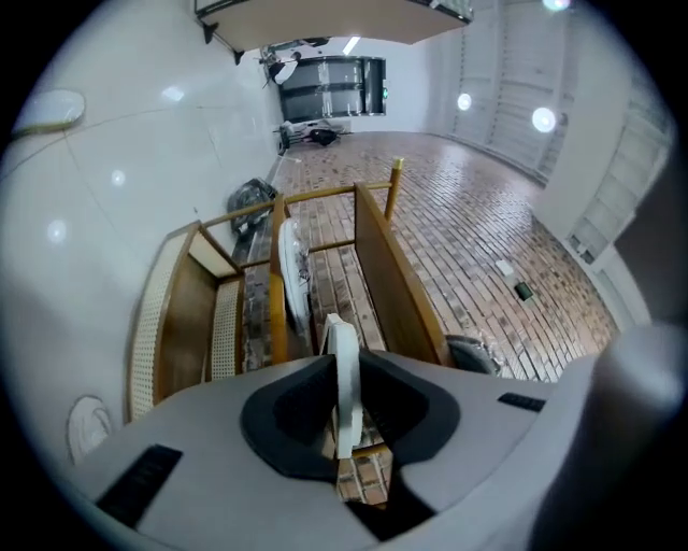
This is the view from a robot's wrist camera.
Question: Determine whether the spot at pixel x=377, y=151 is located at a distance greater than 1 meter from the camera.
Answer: yes

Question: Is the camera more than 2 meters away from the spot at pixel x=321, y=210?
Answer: no

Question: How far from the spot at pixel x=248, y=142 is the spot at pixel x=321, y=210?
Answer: 1.158 meters

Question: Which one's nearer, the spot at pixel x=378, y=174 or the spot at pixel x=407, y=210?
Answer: the spot at pixel x=407, y=210

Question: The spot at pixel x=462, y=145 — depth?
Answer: 3.103 meters

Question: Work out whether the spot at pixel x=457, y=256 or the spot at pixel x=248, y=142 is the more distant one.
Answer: the spot at pixel x=248, y=142

